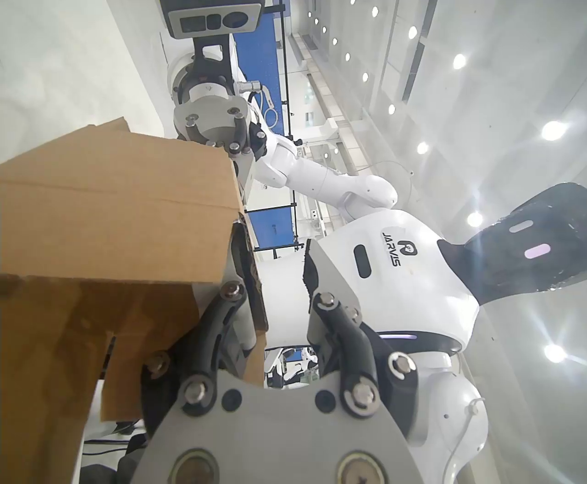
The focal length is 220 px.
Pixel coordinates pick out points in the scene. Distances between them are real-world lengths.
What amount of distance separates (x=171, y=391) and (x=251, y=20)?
0.217 meters

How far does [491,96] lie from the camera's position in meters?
2.926

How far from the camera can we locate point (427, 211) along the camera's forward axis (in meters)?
4.248

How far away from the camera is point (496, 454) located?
10.407 ft

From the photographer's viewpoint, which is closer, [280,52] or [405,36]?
[280,52]

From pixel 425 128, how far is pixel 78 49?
5.245 metres

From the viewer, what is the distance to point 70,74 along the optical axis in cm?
30.7

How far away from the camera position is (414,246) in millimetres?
379

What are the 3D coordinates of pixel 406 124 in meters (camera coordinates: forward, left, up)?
(4.483, -2.643, 2.555)

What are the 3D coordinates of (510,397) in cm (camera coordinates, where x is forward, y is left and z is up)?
(304.0, -360.2, -237.5)

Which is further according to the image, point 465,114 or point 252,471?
point 465,114

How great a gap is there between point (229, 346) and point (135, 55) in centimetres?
227.0

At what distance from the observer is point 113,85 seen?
41.3 centimetres

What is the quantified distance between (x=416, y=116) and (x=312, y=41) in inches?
172.32

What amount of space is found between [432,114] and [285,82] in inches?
116.44

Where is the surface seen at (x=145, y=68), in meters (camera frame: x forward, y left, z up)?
(1.604, 1.052, 1.374)

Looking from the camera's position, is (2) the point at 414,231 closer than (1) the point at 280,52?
Yes

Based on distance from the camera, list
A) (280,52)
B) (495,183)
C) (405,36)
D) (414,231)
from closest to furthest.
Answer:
(414,231)
(280,52)
(495,183)
(405,36)

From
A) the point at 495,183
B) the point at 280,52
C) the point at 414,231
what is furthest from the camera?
the point at 495,183

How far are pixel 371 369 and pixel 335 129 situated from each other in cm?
699.8

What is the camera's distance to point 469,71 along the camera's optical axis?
3.116 meters

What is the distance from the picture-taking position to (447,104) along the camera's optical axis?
3571mm

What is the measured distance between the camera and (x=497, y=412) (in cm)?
321.6
